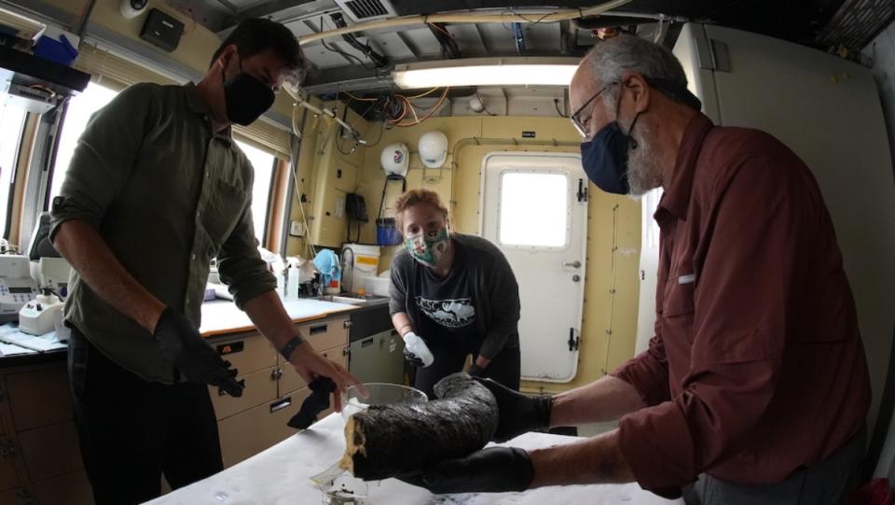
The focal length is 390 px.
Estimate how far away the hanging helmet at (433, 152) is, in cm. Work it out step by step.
Opposite edges: (433, 130), (433, 168)
Physical size ≈ 38.0 cm
Apparent size = 168 − 130 = 38 px
Depth = focal length × physical size ÷ apparent size = 390 × 38.0 ÷ 38 = 390.0 cm
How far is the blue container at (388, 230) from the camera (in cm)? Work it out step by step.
Opposite edges: (388, 217), (388, 246)
Physical size ≈ 30.0 cm
Apparent size = 246 − 217 = 29 px
Depth = focal length × physical size ÷ apparent size = 390 × 30.0 ÷ 29 = 403.4 cm
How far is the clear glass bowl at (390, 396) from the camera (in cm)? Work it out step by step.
Opposite edges: (342, 413), (425, 394)
Physical size ≈ 17.6 cm
Apparent size = √((425 − 342)² + (413 − 394)²) = 85 px
Depth = focal length × physical size ÷ apparent size = 390 × 17.6 ÷ 85 = 80.8 cm
